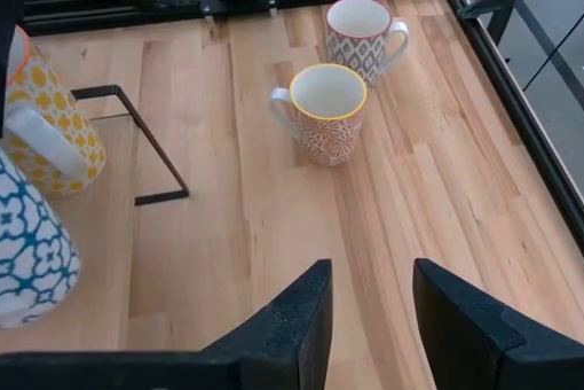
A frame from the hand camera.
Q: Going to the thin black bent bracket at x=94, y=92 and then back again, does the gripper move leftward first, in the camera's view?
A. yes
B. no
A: A.
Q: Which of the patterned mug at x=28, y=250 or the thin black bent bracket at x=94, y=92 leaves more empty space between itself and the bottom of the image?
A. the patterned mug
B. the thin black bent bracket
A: B.
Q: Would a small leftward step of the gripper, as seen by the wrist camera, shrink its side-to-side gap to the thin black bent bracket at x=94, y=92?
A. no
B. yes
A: B.
